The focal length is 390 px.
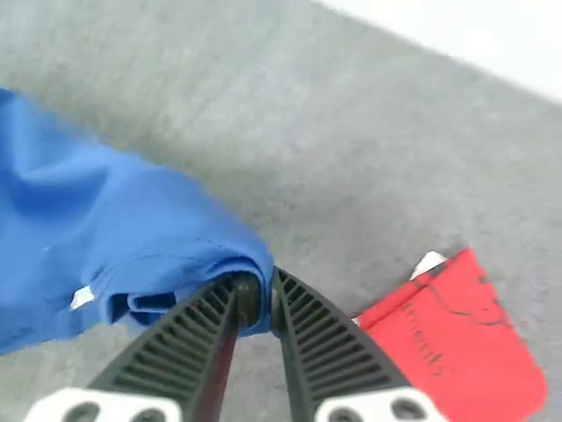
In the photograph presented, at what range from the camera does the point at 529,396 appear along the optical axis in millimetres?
347

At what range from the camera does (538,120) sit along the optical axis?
19.43 inches

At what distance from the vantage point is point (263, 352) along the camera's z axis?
333 millimetres

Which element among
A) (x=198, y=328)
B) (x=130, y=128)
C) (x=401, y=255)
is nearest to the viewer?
(x=198, y=328)

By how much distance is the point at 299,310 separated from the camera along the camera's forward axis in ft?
0.371

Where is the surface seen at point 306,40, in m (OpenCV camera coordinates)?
(0.018, -0.180, 0.417)

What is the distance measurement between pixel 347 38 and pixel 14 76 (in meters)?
0.318

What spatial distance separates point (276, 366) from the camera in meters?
0.333

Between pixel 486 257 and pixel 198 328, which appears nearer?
pixel 198 328

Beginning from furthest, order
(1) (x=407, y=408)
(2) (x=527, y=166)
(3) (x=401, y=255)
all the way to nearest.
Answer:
(2) (x=527, y=166), (3) (x=401, y=255), (1) (x=407, y=408)

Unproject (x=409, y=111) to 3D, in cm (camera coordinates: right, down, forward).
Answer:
(13.2, -11.0, 43.7)

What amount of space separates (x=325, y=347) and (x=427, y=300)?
0.283m

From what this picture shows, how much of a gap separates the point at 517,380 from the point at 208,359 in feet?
1.177

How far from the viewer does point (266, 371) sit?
0.330m

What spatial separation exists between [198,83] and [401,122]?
0.216 m

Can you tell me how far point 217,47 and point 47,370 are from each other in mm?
309

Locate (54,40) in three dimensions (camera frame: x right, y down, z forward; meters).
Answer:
(-0.202, -0.146, 0.339)

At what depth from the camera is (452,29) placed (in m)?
0.438

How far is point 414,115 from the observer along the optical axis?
43.8 cm

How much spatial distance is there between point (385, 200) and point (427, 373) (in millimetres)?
163

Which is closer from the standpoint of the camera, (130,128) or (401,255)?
(130,128)

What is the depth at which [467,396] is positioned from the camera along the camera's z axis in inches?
13.56

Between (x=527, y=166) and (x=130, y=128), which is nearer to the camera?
(x=130, y=128)
